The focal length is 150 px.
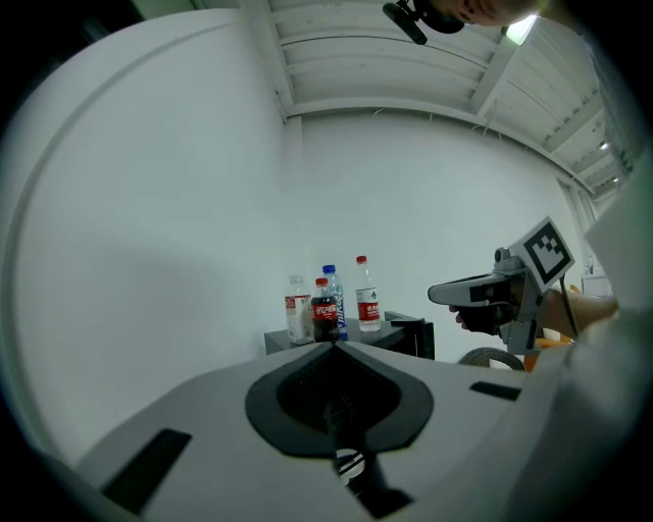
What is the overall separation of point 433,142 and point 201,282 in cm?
184.6

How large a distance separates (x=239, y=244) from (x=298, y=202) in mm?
537

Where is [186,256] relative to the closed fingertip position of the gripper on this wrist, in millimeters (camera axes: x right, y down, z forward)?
(-334, -67, 171)

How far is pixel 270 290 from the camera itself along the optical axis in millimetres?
691

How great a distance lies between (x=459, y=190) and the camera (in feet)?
3.049

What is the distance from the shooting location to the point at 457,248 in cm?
86.0

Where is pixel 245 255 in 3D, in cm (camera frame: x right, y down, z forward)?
(-30.6, -2.5, 53.1)

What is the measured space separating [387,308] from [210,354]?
0.831m

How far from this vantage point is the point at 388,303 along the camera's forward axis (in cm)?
83.7

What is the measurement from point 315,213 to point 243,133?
59.2cm

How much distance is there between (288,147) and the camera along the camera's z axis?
40.06 inches

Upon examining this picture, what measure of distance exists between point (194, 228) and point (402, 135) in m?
1.610

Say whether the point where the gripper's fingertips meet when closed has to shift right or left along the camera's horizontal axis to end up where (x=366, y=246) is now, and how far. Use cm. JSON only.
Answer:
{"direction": "right", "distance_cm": 22.3}

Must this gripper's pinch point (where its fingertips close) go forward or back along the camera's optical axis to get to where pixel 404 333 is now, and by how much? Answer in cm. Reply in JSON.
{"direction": "forward", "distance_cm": 29.1}

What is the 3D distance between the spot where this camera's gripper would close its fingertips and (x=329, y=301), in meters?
0.227

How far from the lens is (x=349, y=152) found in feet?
3.390

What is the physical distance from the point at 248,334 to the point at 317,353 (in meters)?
0.512

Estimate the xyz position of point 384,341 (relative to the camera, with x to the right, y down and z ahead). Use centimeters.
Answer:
(13.7, 19.4, 34.2)

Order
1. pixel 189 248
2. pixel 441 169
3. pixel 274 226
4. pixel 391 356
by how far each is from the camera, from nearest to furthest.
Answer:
pixel 391 356 < pixel 189 248 < pixel 274 226 < pixel 441 169

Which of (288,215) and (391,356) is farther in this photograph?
(288,215)

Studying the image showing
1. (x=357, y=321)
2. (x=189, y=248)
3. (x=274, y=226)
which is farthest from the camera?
(x=274, y=226)

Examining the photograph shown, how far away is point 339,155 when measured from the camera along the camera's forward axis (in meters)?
1.032

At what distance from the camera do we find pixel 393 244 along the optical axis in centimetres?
89.3

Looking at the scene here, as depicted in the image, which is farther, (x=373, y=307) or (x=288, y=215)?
(x=288, y=215)

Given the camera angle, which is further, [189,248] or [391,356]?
[189,248]

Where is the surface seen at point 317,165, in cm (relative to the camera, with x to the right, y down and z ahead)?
(-7.5, -71.1, 102.3)

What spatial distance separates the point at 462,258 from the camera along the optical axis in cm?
84.6
